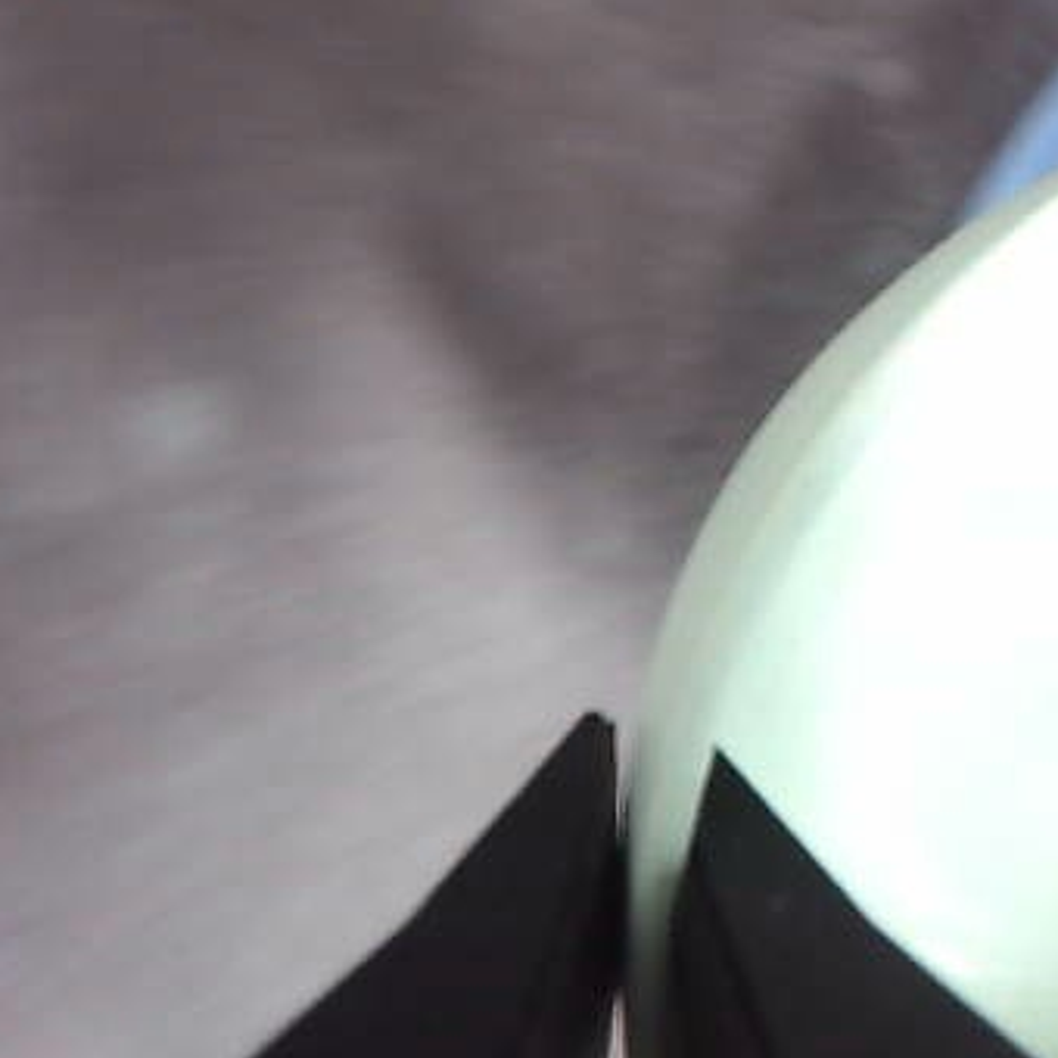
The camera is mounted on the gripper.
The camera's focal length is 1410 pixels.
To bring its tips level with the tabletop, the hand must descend 102 mm.
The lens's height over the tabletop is 223 mm.
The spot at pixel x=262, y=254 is 0 mm above the tabletop.
